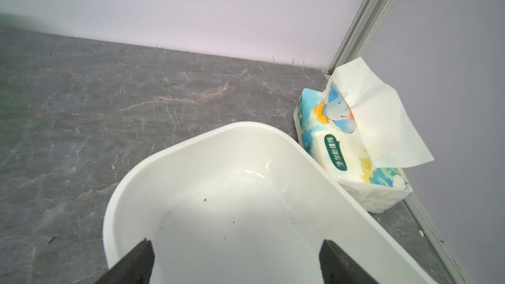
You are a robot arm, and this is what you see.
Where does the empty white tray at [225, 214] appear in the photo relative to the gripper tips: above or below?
above
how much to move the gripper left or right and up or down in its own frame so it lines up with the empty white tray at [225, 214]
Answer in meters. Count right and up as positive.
(-0.008, -0.060)
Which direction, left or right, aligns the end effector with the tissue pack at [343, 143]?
right
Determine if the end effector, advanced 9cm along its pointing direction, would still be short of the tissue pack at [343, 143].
yes
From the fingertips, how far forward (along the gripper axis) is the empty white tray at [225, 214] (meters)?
0.081
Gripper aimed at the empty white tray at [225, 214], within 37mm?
no
